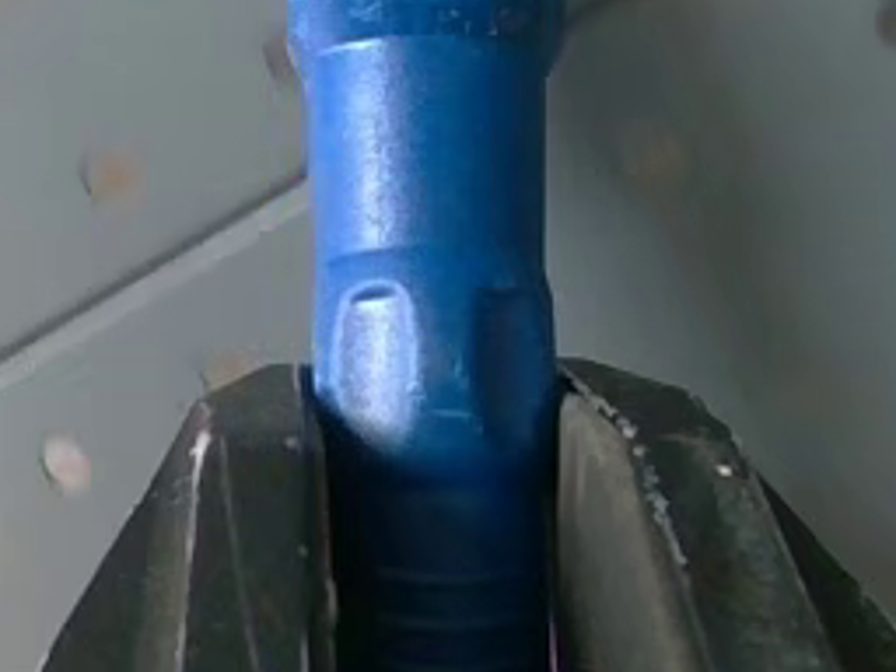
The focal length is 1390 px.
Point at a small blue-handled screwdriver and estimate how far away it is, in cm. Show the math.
Position in the image: (425, 148)
Endpoints: (311, 260), (542, 258)
Size in pixels = sqrt((542 - 311)**2 + (260 - 258)**2) = 231 px
True size ~ 1.6 cm
Depth = focal length * true size / size in pixels = 1390 * 1.6 / 231 = 9.6 cm
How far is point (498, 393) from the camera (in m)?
0.089
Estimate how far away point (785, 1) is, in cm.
11.1
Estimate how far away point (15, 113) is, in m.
0.141
